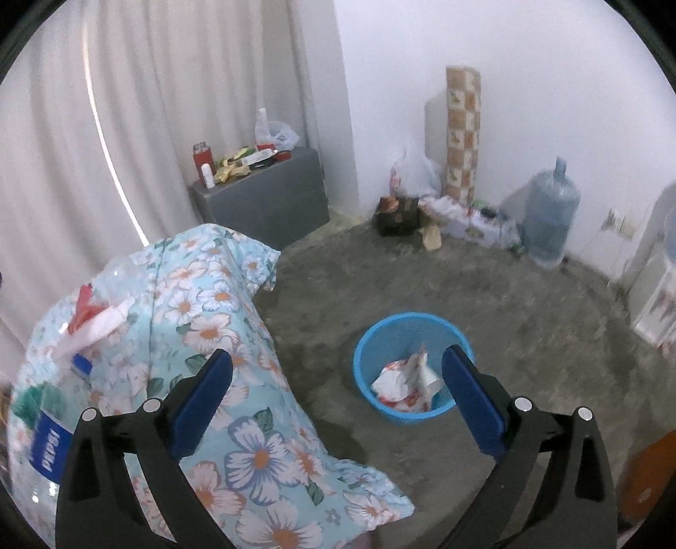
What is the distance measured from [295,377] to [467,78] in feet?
4.38

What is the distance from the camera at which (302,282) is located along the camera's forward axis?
1026mm

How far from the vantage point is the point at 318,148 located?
1250 millimetres

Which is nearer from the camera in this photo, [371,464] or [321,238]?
[371,464]

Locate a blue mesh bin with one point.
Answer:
(367,338)

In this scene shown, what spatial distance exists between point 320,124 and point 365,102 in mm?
271

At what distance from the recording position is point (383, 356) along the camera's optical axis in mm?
627

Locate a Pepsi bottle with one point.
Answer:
(50, 444)

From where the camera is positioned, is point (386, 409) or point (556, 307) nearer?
point (386, 409)

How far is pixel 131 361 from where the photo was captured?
22.6cm

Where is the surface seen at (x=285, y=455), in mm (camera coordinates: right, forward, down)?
(-40, 172, 142)

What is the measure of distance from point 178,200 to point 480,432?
4.002ft

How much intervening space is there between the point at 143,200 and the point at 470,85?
4.844 feet

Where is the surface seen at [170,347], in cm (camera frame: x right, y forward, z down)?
(-19.1, 24.9, 7.9)

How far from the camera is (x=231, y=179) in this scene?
0.93 m

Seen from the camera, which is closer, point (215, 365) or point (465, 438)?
point (215, 365)

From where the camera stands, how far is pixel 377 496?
214mm

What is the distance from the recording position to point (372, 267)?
1035mm

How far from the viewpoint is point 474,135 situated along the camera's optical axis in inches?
37.14
